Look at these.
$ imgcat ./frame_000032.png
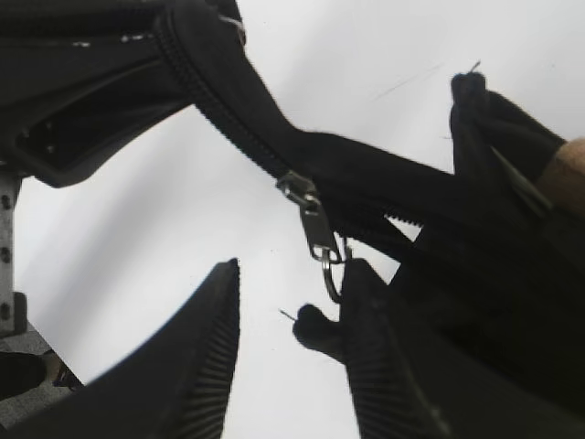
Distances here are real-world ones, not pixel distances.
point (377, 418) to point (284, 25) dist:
33.5 centimetres.
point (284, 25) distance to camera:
36.3 centimetres.
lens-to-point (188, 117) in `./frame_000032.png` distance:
38.8 centimetres.
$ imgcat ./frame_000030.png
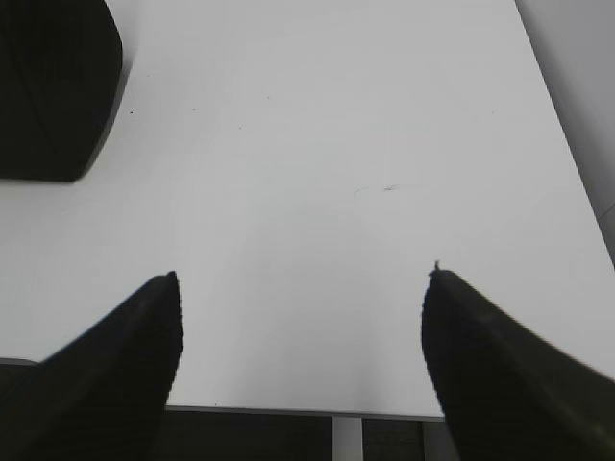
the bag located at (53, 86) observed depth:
32.3 centimetres.
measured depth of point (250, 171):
39.1 centimetres.
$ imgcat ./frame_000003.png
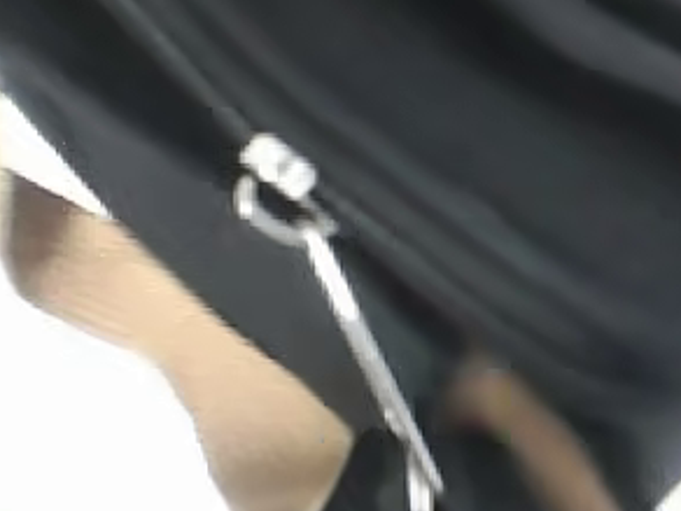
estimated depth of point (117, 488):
34.0 centimetres.
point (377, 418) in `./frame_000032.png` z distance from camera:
8.3 centimetres.
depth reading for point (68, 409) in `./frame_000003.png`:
34.0 centimetres.
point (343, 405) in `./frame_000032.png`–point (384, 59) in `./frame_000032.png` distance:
24.4 centimetres.
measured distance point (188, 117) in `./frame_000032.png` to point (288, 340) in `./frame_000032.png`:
20.4 centimetres.
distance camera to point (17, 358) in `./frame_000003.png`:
34.1 centimetres.
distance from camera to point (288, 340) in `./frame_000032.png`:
32.5 centimetres.
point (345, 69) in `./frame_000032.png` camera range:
33.7 centimetres.
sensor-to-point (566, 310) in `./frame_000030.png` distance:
35.7 centimetres.
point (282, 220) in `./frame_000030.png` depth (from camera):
37.1 centimetres.
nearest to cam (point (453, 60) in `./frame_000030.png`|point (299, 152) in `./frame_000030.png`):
Point (299, 152) in `./frame_000030.png`.
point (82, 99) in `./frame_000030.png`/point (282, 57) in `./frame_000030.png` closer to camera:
Point (82, 99) in `./frame_000030.png`.
